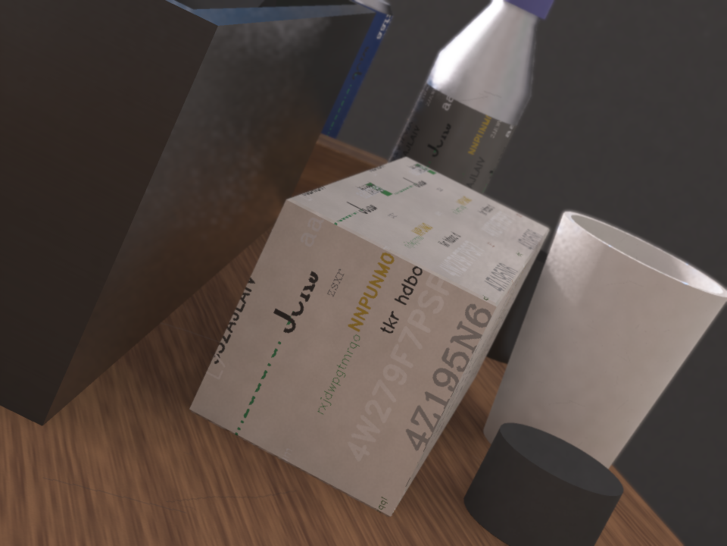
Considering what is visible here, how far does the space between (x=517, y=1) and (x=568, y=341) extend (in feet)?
0.808

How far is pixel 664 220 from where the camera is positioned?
2965 mm

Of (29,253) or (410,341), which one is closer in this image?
(29,253)

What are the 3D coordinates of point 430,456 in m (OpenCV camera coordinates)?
(0.024, 0.066, 0.531)

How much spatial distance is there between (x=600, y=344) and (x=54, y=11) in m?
0.254

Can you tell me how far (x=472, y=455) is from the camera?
0.555 metres

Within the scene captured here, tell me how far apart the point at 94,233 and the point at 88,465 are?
62mm

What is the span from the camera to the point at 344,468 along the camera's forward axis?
0.458 meters

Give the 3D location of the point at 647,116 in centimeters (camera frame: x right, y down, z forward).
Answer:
(56.6, -31.1, 294.1)

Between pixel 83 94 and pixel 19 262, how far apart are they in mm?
49

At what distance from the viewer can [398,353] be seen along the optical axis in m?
0.450

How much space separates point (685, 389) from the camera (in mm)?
3006

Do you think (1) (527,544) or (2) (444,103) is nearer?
(1) (527,544)

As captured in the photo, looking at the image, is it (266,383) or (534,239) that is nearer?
(266,383)

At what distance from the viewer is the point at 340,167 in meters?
0.827

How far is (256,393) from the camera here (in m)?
0.461

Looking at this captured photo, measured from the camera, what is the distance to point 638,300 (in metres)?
0.542
